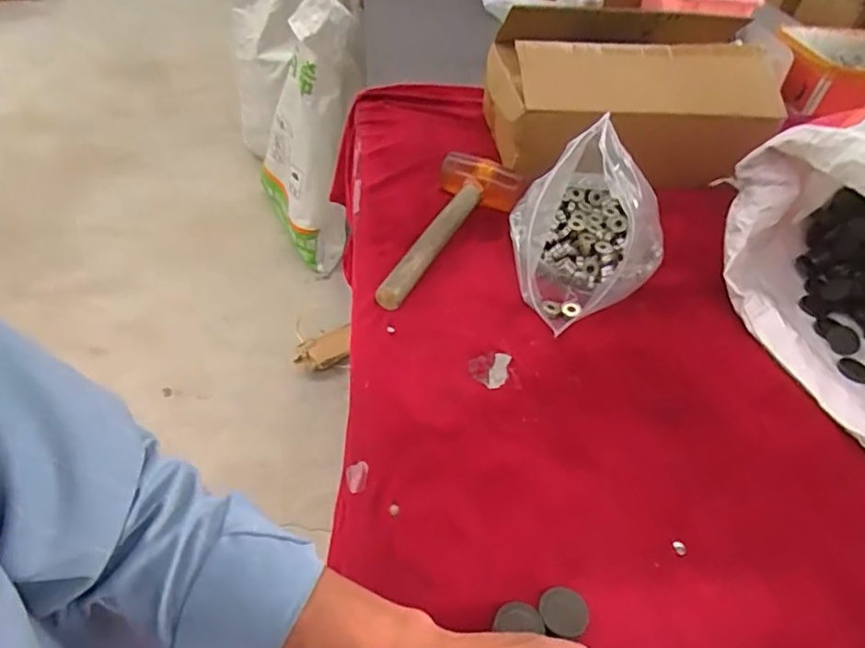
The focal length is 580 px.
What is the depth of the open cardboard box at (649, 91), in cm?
81.2
